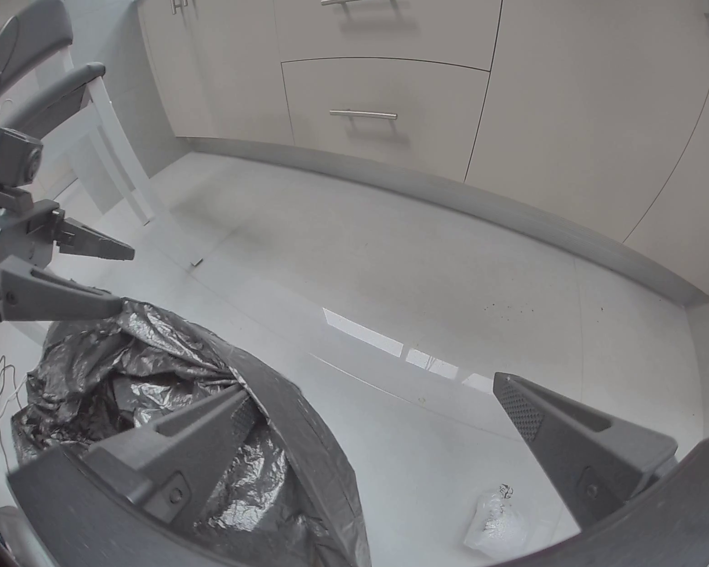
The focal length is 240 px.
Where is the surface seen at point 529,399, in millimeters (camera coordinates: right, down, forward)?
(57, 41, 63)

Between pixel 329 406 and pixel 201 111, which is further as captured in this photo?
pixel 201 111

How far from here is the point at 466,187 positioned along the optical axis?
480 millimetres

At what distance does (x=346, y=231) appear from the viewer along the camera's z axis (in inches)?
20.63

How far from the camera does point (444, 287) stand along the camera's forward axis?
16.51 inches

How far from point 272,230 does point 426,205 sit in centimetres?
38.9

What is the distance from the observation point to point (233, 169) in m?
0.76

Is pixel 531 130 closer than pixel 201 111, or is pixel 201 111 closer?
pixel 531 130

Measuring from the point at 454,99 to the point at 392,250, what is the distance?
12.36 inches

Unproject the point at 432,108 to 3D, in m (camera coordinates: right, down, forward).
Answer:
(0.139, -0.319, 0.346)

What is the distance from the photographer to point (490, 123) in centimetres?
31.3

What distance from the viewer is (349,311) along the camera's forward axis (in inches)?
15.98

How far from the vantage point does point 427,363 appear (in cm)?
34.3

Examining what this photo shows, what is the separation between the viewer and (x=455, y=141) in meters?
0.37

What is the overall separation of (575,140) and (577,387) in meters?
0.42

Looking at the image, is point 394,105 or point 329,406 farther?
point 394,105

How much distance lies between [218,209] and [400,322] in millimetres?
593

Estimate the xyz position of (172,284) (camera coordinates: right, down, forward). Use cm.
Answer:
(-41.6, 1.1, 46.6)

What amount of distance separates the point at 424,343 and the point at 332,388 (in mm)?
157

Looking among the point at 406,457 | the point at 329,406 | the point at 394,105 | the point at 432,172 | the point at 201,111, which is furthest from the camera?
the point at 201,111

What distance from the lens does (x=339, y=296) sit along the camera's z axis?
1.393ft

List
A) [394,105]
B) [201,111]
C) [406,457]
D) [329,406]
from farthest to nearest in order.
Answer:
[201,111] → [394,105] → [329,406] → [406,457]

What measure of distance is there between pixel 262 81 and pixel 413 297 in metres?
0.64
